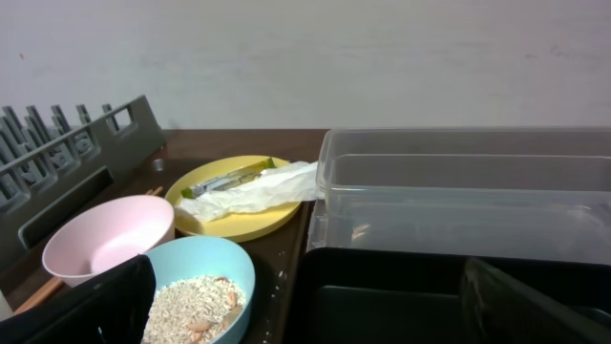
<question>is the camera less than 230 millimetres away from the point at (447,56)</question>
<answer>no</answer>
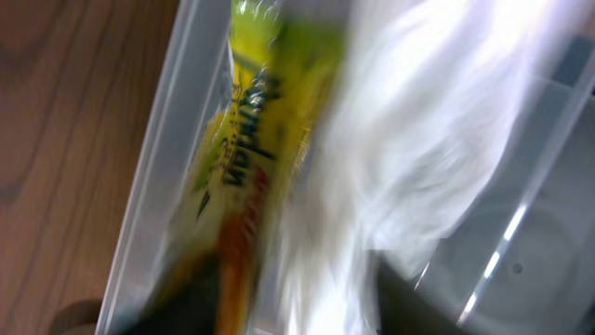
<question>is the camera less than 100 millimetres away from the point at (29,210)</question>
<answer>no</answer>
